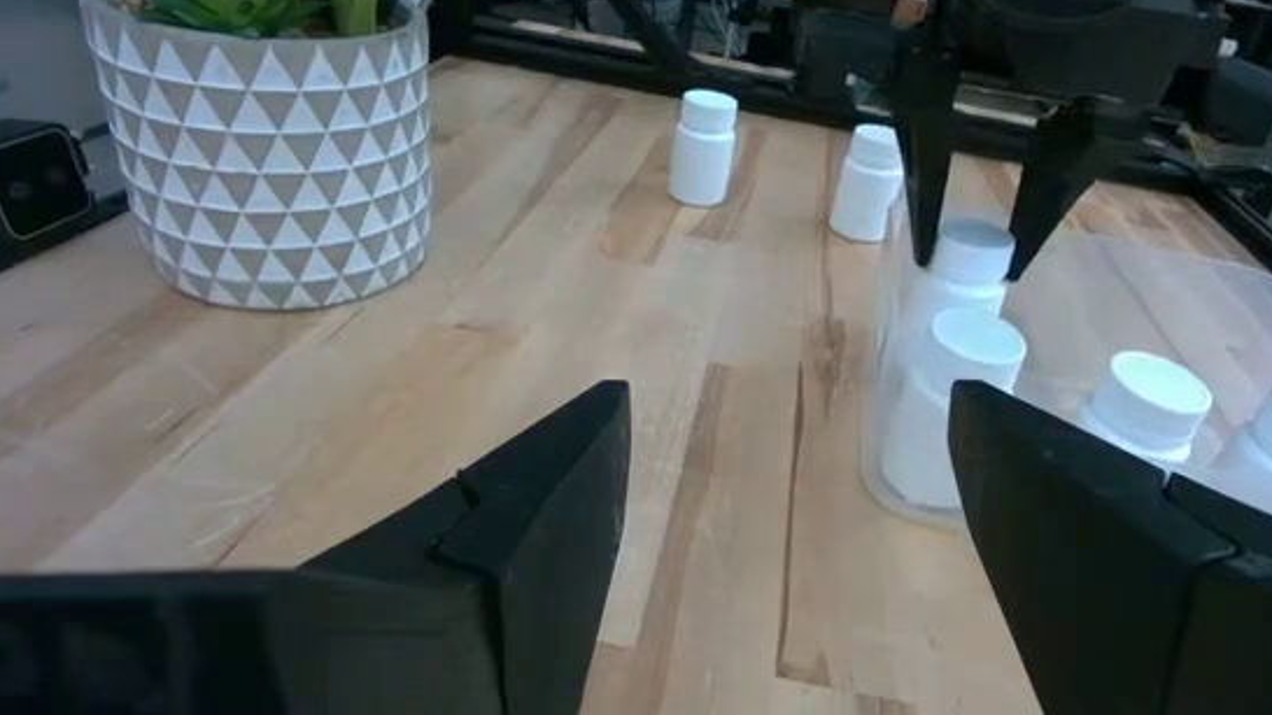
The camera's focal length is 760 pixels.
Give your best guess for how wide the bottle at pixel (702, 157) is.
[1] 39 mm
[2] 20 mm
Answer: 1
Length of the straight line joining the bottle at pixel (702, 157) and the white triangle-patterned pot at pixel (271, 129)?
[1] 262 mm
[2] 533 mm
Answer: 1
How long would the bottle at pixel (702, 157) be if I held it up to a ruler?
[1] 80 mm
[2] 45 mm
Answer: 1
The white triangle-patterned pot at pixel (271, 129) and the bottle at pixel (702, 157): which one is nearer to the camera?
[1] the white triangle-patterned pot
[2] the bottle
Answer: 1
